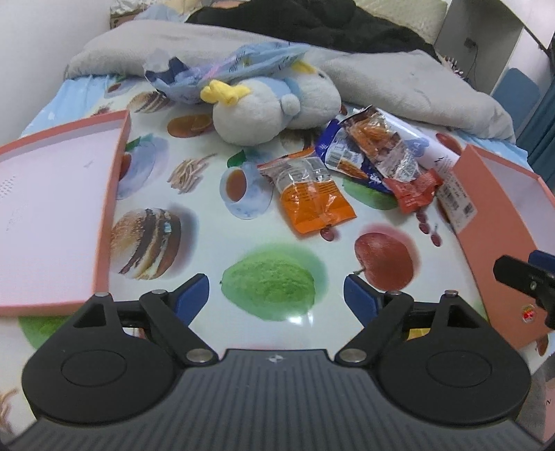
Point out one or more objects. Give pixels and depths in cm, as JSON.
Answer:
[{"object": "blue bag", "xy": [222, 66], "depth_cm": 31.6}, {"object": "orange packet", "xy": [314, 198], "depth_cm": 31.2}, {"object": "red packet", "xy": [415, 189], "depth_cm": 36.9}, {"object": "blue packet", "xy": [342, 156], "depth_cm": 36.8}, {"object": "pink box lid", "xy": [104, 208], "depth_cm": 22.2}, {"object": "plush bird", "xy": [267, 108], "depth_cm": 31.0}]

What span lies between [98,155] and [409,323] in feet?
1.322

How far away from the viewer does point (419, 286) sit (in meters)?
0.278

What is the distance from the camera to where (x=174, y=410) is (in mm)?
39

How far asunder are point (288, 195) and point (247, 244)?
7.6cm

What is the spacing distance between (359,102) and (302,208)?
1.167ft

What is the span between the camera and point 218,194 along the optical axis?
311mm

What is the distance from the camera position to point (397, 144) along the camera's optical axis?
1.240 feet

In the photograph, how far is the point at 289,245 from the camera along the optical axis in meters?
0.284

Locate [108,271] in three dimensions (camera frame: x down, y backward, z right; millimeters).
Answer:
(55, -218, -170)

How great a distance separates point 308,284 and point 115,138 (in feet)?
1.135

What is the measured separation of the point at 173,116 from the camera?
1.289 ft

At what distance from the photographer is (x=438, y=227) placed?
34.9 cm

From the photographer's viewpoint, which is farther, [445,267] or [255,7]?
[255,7]

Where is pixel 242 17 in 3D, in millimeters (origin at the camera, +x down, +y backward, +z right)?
(-531, -536, -93)

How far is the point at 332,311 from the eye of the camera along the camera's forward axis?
9.52 inches

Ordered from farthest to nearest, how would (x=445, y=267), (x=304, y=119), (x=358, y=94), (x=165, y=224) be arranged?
(x=358, y=94) → (x=304, y=119) → (x=445, y=267) → (x=165, y=224)

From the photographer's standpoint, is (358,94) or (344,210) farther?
(358,94)
